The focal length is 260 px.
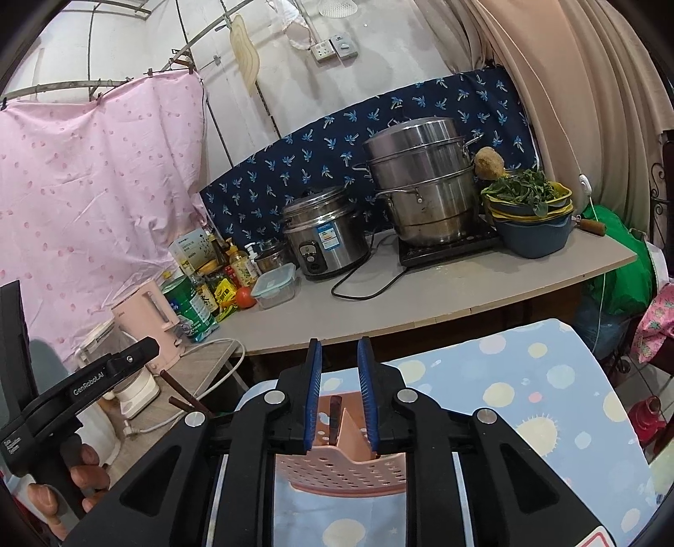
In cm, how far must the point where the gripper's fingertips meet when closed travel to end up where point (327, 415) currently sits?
17.6

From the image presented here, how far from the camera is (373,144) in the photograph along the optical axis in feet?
1.965

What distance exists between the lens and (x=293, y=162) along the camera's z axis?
3.117ft

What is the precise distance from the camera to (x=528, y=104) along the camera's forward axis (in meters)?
0.552

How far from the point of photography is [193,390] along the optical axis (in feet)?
1.564

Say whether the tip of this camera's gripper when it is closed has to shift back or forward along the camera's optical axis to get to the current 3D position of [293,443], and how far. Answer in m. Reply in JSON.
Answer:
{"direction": "back", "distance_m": 0.066}

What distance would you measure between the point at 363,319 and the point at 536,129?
877 millimetres

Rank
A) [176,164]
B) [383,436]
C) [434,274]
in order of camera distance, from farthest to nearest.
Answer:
[176,164] > [434,274] > [383,436]

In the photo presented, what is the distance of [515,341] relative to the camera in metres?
0.362

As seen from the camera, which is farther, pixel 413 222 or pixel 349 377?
pixel 413 222

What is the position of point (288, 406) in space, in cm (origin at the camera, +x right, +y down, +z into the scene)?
(-1.6, 3.9, 7.5)

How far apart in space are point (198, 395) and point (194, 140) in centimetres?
111.6

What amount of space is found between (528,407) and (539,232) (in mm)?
382

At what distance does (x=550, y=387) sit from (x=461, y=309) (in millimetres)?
234

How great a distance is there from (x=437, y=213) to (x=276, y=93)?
0.907m

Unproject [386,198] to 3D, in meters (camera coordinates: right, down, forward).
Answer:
(0.125, -0.222, 0.656)

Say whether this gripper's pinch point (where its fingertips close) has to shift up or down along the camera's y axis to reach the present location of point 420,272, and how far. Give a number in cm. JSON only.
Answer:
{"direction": "up", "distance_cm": 6.3}

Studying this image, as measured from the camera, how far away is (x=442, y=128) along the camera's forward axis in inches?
19.95

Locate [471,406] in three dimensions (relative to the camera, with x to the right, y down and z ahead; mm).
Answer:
(186, 173, 302)

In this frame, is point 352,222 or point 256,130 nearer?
point 352,222

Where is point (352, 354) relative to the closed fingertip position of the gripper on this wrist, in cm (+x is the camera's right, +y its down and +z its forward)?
(3.1, 13.2, 46.1)

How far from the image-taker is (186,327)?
0.739 m

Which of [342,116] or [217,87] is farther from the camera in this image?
[217,87]

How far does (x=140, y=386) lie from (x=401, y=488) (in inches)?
25.34

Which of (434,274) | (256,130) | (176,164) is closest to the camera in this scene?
(434,274)

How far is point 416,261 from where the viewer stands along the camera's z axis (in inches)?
25.65

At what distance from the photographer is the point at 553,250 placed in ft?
1.511
